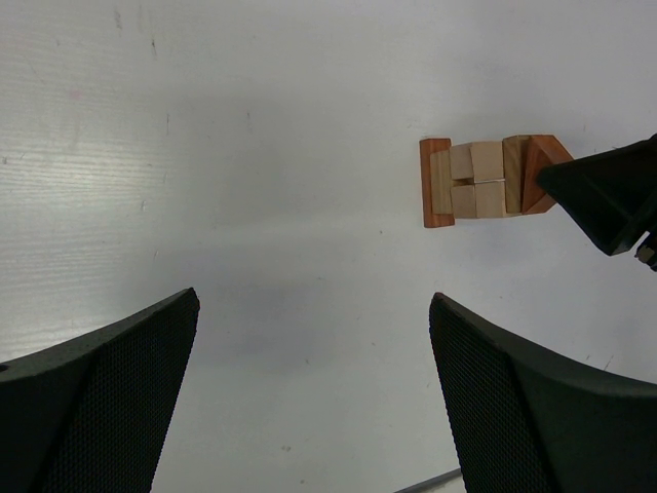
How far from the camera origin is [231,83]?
32.9cm

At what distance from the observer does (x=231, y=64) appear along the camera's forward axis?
328 mm

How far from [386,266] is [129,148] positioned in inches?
9.85

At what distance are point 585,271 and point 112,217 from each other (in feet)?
1.84

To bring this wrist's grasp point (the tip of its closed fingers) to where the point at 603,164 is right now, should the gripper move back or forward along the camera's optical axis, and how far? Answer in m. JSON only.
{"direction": "forward", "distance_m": 0.090}

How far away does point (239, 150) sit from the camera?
0.34 m

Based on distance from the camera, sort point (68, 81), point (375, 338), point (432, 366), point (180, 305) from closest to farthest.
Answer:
point (180, 305)
point (68, 81)
point (375, 338)
point (432, 366)

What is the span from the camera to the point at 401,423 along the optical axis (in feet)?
1.40

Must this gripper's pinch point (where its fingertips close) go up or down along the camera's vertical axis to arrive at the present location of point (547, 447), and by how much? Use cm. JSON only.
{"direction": "down", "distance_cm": 1.6}

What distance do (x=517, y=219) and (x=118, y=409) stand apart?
1.561ft

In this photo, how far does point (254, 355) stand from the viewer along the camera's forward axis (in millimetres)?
354

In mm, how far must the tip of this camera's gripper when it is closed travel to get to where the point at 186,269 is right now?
207

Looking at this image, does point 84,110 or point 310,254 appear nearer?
point 84,110

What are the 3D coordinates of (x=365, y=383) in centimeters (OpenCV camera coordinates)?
(3.9, 13.5, 40.4)

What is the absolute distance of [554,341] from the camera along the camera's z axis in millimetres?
518

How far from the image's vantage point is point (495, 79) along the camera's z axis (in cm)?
44.4

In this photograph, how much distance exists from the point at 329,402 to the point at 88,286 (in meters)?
0.23

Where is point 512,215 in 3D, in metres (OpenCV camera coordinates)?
(0.148, -0.027, 0.319)

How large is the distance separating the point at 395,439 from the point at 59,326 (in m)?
0.33

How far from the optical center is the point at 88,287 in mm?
298

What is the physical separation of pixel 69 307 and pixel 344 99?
28.6 centimetres

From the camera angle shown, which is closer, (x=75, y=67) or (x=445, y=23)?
(x=75, y=67)

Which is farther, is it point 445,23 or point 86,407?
point 445,23

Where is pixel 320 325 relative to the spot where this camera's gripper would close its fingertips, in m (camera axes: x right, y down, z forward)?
(0.000, 0.054, 0.229)

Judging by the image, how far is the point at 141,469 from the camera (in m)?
0.10

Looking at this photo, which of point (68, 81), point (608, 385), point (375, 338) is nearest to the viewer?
point (608, 385)

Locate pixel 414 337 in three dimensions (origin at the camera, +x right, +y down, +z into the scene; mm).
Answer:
(92, 93, 424)
